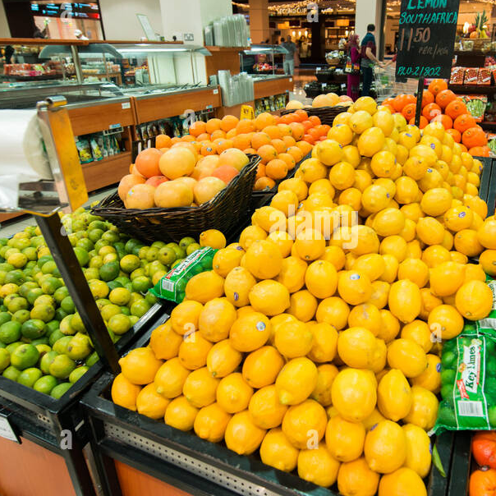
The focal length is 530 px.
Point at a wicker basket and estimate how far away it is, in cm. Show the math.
Position in the image: (186, 218)
Endpoints: (92, 213), (250, 196)
Span in pixels = √((250 - 92)² + (213 - 196)²) = 159 px
True span ≈ 45.0 cm
Depth = focal length × true span / span in pixels = 530 × 45.0 / 159 = 150.0 cm
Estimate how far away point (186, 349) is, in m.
1.128
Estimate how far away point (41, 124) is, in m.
0.934
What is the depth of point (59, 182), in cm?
95.9
